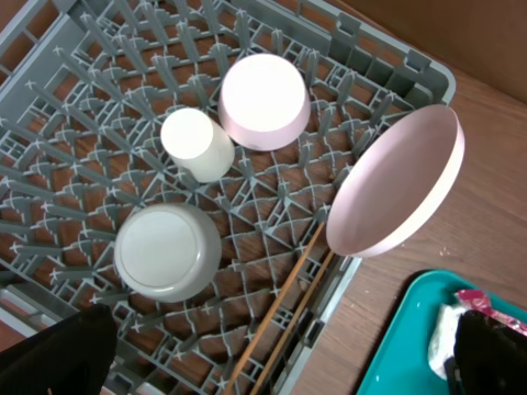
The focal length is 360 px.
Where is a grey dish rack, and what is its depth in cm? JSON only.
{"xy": [53, 164], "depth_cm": 48.0}
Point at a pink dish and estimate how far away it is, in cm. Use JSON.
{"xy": [397, 184], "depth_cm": 38.8}
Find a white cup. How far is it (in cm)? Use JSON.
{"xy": [168, 239], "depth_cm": 37.8}
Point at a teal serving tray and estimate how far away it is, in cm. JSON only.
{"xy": [400, 373], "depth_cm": 45.0}
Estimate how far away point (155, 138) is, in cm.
48.0
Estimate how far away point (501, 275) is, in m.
0.478
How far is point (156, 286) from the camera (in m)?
0.370
